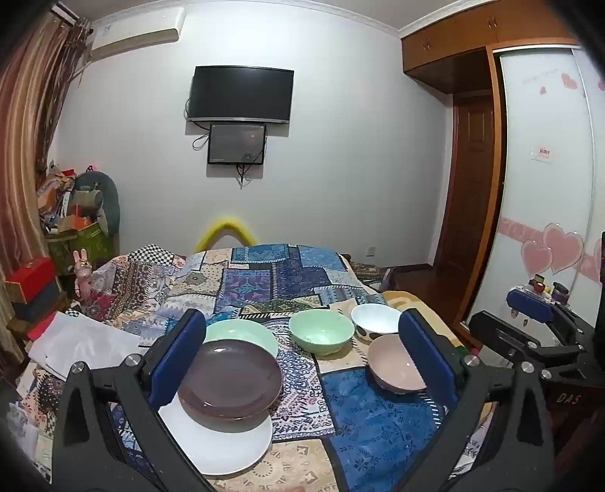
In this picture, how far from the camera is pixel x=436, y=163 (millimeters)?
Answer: 1984 millimeters or so.
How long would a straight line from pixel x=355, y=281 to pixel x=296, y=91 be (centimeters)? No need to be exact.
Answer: roughly 142 centimeters
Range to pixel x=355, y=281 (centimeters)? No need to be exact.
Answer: 88 centimeters or so.
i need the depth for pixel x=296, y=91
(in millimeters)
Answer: It's 1449 millimeters away.
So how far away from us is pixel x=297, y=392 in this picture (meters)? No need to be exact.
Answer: Depth: 0.35 meters.
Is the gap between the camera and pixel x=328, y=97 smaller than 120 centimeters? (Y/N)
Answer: N
